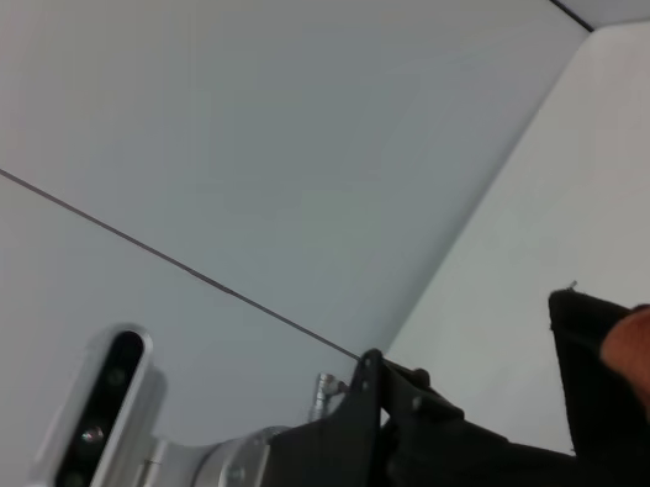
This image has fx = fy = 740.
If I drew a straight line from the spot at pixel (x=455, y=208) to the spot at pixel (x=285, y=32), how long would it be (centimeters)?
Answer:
24.6 centimetres.
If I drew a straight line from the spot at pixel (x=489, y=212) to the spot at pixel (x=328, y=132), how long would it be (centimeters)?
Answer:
17.6 centimetres.
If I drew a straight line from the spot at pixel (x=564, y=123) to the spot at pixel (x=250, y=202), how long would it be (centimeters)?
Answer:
30.1 centimetres.
